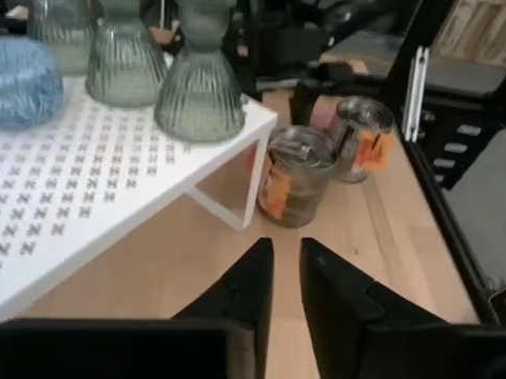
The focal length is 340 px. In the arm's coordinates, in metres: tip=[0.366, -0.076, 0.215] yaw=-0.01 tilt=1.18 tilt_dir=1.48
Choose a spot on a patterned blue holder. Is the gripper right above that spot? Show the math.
Patterned blue holder: at (2, 78)
Spot straight below the gripper: (249, 342)
Error right in the picture: about -0.155 m
Error up in the picture: about 0.125 m
Picture right, in the arm's axes = (cos(yaw), sin(yaw)) = (cos(-0.01), sin(-0.01)) = (1.000, -0.010)
Picture up, in the arm's axes = (-sin(yaw), cos(yaw)) = (0.010, 1.000)
Move = error right * picture right + error up * picture up = -0.155 * (1.000, -0.010) + 0.125 * (0.010, 1.000) = (-0.154, 0.127) m
Goal = tip + move = (0.366, -0.076) + (-0.154, 0.127) = (0.212, 0.051) m
Length of the move = sqrt((-0.154)^2 + 0.127^2) = 0.200 m
Lined up (within 0.02 m)? 0.200 >= 0.02, so no
